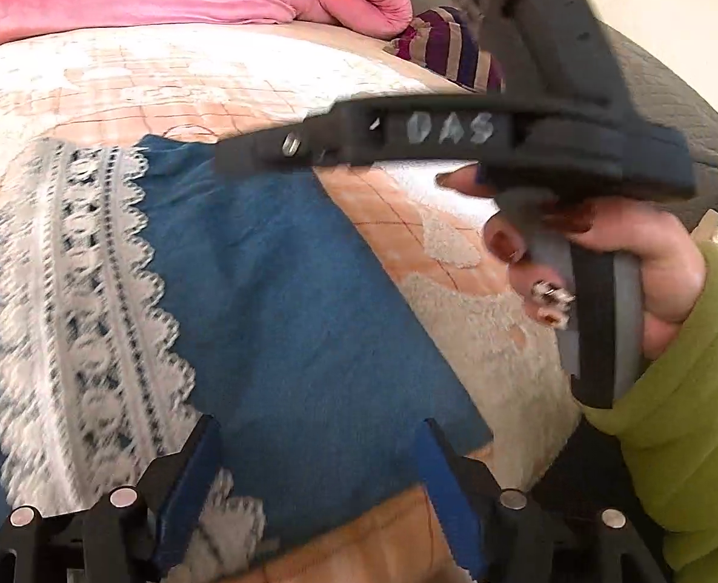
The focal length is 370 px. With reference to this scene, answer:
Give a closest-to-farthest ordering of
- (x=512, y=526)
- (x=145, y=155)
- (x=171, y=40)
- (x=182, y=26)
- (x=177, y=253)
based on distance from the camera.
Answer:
(x=512, y=526) → (x=177, y=253) → (x=145, y=155) → (x=171, y=40) → (x=182, y=26)

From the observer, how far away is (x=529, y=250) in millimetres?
118

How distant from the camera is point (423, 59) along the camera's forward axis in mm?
969

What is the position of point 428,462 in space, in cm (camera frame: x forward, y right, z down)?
(10.4, 2.2, 5.1)

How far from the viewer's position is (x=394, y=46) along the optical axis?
0.99 meters

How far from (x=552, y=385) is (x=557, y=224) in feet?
0.51

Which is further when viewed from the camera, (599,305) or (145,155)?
(145,155)

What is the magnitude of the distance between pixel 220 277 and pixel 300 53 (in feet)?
1.88

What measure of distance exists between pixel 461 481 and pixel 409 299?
0.413 ft

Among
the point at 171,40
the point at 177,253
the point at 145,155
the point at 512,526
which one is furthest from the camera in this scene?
the point at 171,40

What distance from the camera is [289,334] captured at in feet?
0.48

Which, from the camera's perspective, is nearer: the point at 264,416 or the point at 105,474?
the point at 105,474

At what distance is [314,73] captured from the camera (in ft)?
1.54

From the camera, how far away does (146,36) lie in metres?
0.43

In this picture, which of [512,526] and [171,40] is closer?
[512,526]

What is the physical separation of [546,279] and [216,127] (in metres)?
0.26

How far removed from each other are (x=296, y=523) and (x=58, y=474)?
0.08m

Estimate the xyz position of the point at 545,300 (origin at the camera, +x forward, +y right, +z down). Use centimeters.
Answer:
(12.0, 6.6, 0.2)

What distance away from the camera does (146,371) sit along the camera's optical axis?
4.34 inches

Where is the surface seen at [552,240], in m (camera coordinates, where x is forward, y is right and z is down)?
(0.112, 0.065, -0.018)

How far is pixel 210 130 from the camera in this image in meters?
0.26

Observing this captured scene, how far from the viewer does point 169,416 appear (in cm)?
10.6

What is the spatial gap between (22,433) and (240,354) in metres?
0.09
